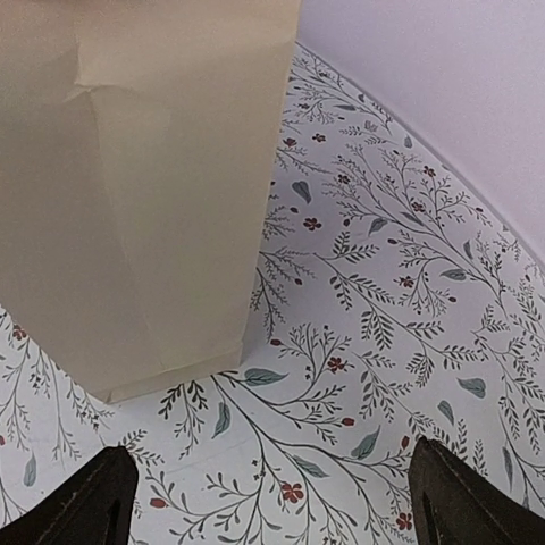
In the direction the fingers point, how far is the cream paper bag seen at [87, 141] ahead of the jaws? 37 mm forward.
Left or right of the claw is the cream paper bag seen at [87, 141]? Going by the photo, left.
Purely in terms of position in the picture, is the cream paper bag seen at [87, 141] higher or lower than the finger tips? The cream paper bag seen at [87, 141] is higher in the picture.
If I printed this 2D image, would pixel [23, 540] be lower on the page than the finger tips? Yes.
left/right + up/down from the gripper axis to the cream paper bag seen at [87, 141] Go 49 mm left and 79 mm up.
